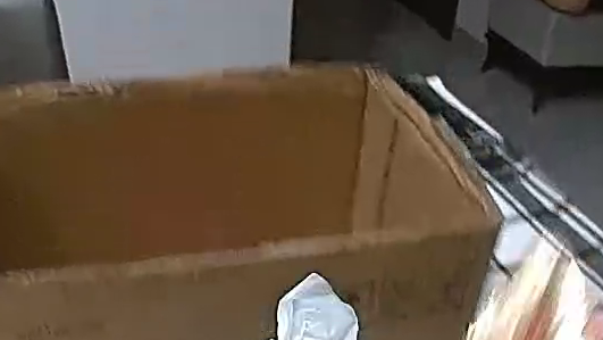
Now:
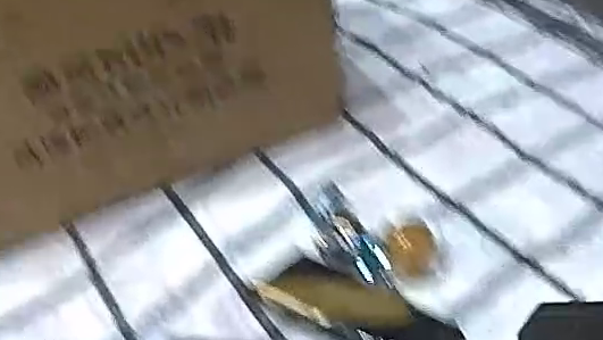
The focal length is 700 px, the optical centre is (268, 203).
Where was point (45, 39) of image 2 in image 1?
out of view
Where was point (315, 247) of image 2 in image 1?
out of view
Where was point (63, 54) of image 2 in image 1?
out of view
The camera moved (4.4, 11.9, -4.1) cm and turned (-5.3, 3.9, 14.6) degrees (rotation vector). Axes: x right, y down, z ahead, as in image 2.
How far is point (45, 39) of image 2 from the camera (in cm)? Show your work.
In image 1: out of view, so can't triangulate
Depth: about 29.6 cm
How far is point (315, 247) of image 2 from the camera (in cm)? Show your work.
In image 1: out of view, so can't triangulate
Depth: about 33.6 cm
